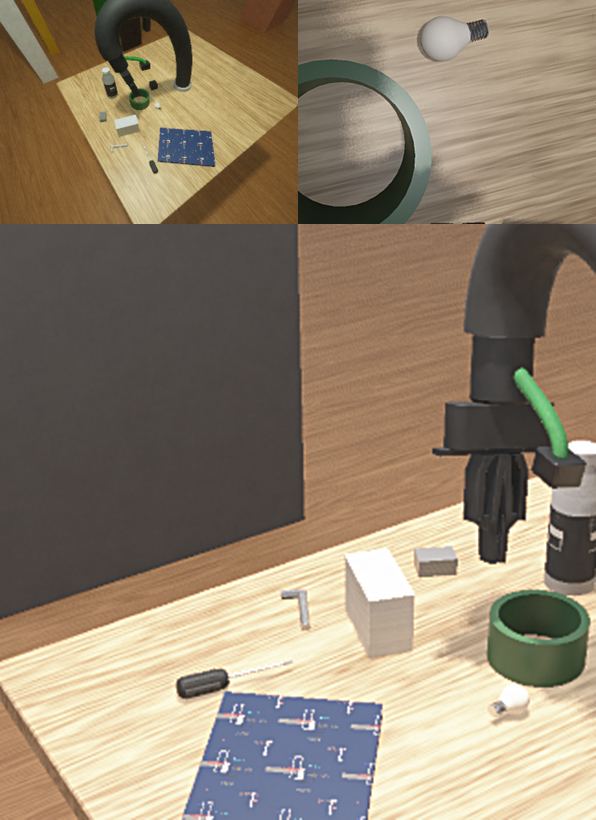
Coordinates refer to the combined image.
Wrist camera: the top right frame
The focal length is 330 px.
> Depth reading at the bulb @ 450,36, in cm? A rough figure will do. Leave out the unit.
18
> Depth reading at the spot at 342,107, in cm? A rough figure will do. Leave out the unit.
20
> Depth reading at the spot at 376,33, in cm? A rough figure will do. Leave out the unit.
20
